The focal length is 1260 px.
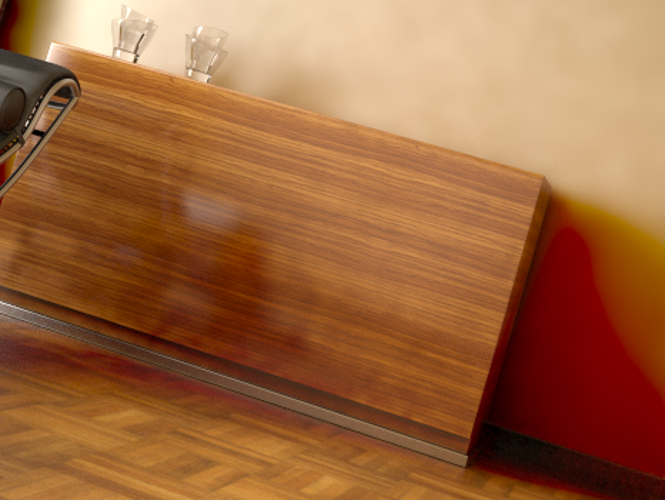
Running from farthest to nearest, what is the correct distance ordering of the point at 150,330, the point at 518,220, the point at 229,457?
the point at 150,330 > the point at 518,220 > the point at 229,457

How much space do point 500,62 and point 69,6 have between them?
1.61 meters

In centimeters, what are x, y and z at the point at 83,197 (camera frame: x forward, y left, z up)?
(409, 80, 17)

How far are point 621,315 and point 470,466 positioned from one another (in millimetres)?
737

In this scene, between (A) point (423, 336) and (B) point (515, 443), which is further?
(B) point (515, 443)

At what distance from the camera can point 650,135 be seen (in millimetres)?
4124

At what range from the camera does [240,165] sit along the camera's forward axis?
13.1 ft

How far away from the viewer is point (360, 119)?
4.35 m

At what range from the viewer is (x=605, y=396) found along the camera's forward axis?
4.13 meters

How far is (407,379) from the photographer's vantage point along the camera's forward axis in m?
3.83

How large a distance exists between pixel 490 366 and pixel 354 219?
604 mm

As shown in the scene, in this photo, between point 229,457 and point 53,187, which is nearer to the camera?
point 229,457

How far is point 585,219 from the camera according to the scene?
4.16 meters

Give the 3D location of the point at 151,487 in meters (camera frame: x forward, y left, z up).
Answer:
(2.51, 0.35, -0.46)

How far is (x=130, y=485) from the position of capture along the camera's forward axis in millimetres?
2490

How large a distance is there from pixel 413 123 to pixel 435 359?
2.97 ft

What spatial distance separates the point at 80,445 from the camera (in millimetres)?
2691

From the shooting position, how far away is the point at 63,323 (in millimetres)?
4104

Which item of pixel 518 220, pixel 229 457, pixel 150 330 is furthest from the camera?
pixel 150 330

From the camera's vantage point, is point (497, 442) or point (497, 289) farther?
point (497, 442)

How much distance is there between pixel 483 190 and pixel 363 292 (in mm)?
479

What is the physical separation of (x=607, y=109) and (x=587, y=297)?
24.8 inches

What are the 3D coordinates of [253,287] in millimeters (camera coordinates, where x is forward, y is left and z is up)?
(3952, 245, -115)
